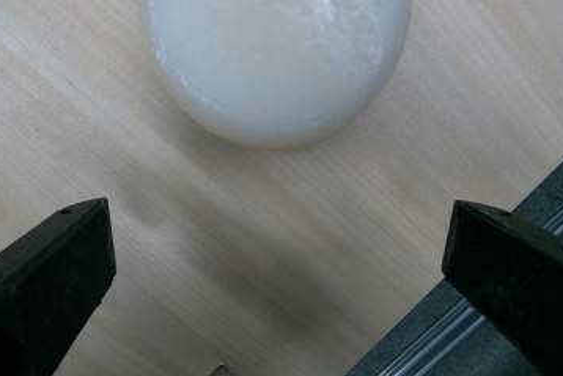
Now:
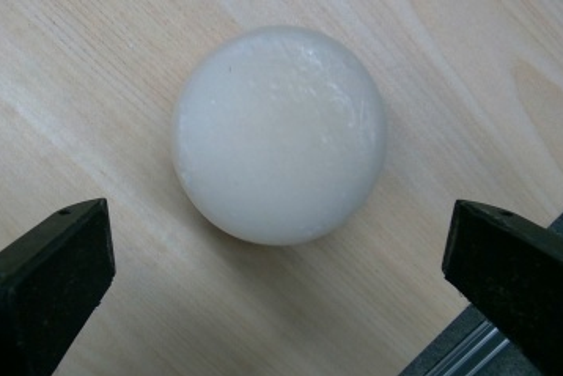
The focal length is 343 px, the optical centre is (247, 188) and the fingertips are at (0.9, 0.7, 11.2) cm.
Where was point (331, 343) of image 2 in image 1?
[338, 277]
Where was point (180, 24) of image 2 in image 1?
out of view
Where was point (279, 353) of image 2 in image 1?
[281, 288]
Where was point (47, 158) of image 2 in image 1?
[3, 66]
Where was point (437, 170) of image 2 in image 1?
[463, 72]
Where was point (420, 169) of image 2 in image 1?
[442, 70]
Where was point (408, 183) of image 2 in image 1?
[427, 87]
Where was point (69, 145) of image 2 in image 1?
[28, 50]
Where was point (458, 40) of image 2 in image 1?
out of view
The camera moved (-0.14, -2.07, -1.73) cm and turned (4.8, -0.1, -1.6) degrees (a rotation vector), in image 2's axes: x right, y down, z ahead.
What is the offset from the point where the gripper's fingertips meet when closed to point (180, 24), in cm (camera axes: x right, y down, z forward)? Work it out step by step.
In image 1: out of view, so can't triangulate
Depth ≈ 12.7 cm
Right of the camera = (x - centre x) × depth / focal length = (180 - 247) × 12.7 / 343 = -2.5 cm
Down from the camera = (y - centre y) × depth / focal length = (24 - 188) × 12.7 / 343 = -6.1 cm
From the fingertips = (right, down, depth) - fingertips = (-2.5, -6.1, 12.7) - (0.9, 0.7, 11.2) = (-3.4, -6.8, 1.5) cm
Between the fingers? no
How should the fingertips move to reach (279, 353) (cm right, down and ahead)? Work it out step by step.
In image 1: (281, 288)
Lens distortion: small
Corrected for the turn = (281, 288) rotated by (-4.8, 0.1, 1.6) degrees = (279, 321)
Parallax in y = 321 - 353 = -32 px
Pixels from centre = 321 - 188 = 133 px
Depth = (focal length × move down - pixels from centre × move ahead) / parallax = (343 × (-2.07) - 133 × (-1.73)) / (-32) = (-710.01 - (-230.09)) / (-32) = -479.92 / (-32) = 15.0 cm
Right of the camera = (x - centre x) × depth / focal length = (279 - 247) × 15.0 / 343 = 1.4 cm
Down from the camera = (y - centre y) × depth / focal length = (353 - 188) × 15.0 / 343 = 7.2 cm
From the fingertips = (right, down, depth) - fingertips = (1.4, 7.2, 15.0) - (0.9, 0.7, 11.2) = (0.5, 6.5, 3.8) cm
Between the fingers? no
